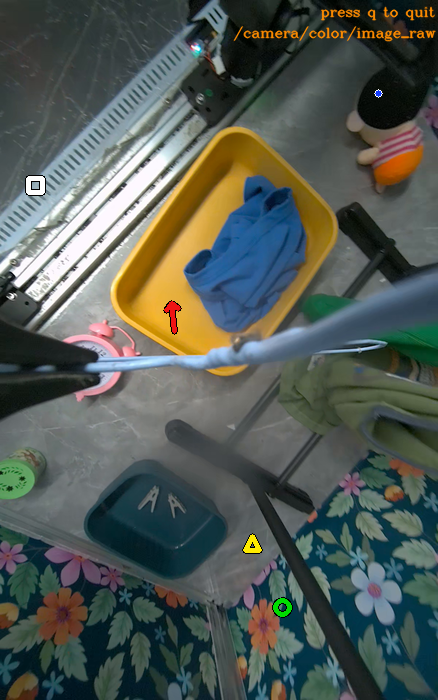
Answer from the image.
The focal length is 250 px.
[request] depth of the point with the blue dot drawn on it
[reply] Roughly 41.9 cm.
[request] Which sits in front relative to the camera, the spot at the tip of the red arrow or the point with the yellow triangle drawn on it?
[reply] the spot at the tip of the red arrow
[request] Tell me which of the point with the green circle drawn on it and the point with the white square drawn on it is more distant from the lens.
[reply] The point with the green circle drawn on it is the farther one.
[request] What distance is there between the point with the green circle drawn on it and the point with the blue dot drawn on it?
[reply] 103.3 cm or so.
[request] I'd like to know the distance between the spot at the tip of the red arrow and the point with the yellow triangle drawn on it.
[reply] About 59.3 cm, straight-line.
